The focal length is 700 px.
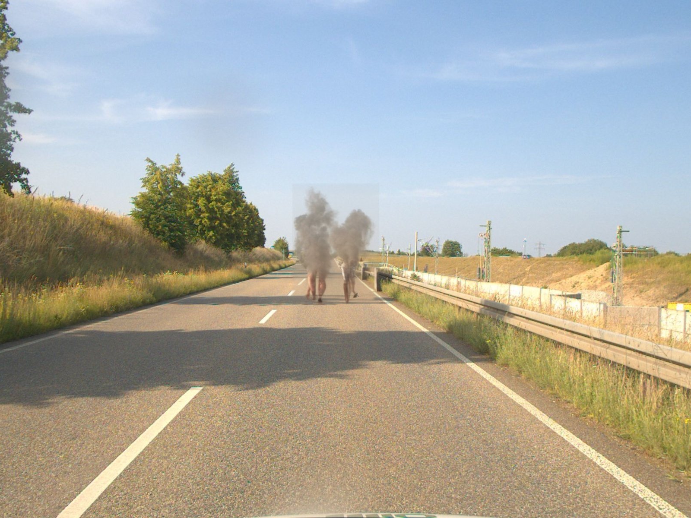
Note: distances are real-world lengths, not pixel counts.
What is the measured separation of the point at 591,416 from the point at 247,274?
43587mm

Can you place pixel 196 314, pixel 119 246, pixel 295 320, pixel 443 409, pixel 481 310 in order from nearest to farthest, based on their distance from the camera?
pixel 443 409 → pixel 481 310 → pixel 295 320 → pixel 196 314 → pixel 119 246

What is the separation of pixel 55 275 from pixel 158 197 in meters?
24.1

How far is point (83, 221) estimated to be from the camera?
3358cm

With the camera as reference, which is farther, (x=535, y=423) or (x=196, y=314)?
(x=196, y=314)

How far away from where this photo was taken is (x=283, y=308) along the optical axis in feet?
68.6

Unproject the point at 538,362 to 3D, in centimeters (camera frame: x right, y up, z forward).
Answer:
(246, -126, 889)

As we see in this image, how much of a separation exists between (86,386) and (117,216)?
36.5m

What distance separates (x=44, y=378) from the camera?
8568 mm

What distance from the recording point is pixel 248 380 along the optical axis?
869 centimetres

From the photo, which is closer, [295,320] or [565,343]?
[565,343]

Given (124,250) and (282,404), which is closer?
(282,404)

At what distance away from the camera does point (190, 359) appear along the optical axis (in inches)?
406

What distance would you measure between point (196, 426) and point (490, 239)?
6707cm

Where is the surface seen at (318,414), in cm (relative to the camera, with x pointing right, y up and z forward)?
(-26, -143, 673)

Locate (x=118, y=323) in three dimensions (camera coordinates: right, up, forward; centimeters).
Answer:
(-517, -140, 1584)

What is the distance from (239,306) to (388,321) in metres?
6.29

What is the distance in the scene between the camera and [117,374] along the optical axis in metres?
8.87

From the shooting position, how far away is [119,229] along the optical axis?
40062 mm

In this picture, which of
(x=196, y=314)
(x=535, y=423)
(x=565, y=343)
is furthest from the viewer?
(x=196, y=314)

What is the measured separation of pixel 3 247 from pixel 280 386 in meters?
14.8

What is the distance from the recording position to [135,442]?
563cm

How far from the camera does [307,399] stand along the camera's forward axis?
7.58 metres
